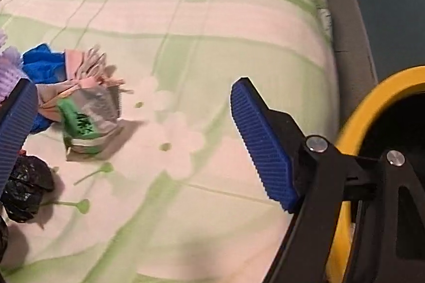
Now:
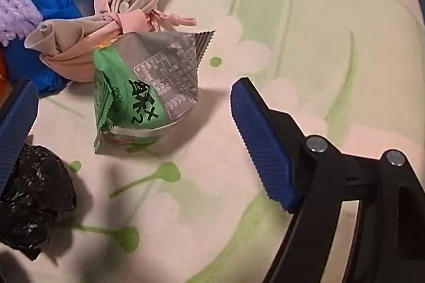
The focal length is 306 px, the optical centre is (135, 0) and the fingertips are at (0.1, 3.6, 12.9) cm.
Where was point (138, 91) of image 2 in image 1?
[80, 117]
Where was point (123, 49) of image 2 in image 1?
[74, 97]
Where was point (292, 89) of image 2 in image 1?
[184, 118]
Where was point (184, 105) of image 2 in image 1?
[109, 126]
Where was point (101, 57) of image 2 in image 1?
[62, 102]
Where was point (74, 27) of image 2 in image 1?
[51, 88]
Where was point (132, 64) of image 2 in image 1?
[80, 105]
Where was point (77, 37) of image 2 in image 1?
[53, 94]
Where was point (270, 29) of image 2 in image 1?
[175, 82]
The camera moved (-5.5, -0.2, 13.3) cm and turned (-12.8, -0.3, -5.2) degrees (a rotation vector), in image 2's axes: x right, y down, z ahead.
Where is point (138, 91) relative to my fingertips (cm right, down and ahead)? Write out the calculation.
Same point in image 1: (80, 117)
Lens distortion: too large to triangulate
Depth by eye: about 13.6 cm
Right of the camera: about 0.2 cm
Down from the camera: about 4.2 cm
From the fingertips = (right, down, depth) - fingertips = (0.2, 4.2, 13.6) - (0.1, 3.6, 12.9) = (0.1, 0.6, 0.7) cm
Would the fingertips close on that exact spot? maybe
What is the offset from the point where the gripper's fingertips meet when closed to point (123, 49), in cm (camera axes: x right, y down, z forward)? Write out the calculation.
Same point in image 1: (74, 97)
Lens distortion: too large to triangulate
Depth by eye: about 14.6 cm
Right of the camera = (x - centre x) * depth / focal length = (123 - 135) * 14.6 / 306 = -0.6 cm
Down from the camera = (y - centre y) * depth / focal length = (49 - 0) * 14.6 / 306 = 2.3 cm
From the fingertips = (right, down, depth) - fingertips = (-0.6, 2.3, 14.6) - (0.1, 3.6, 12.9) = (-0.7, -1.3, 1.7) cm
Would the fingertips close on that exact spot? no
